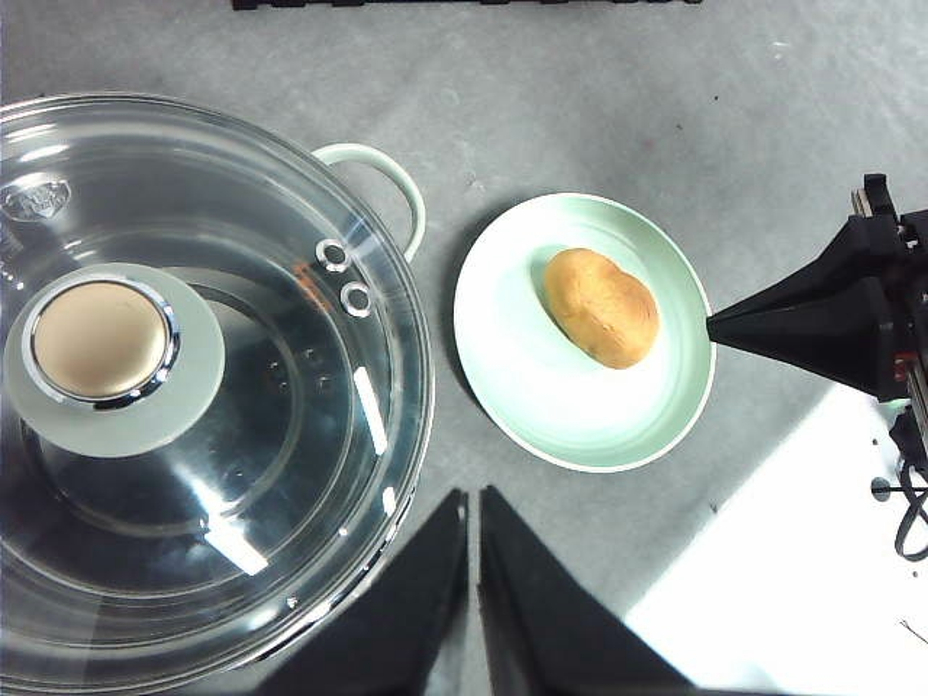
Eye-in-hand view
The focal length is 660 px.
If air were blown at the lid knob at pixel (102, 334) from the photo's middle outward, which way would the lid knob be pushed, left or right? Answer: left
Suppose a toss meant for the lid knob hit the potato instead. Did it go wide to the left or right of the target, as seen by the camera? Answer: right
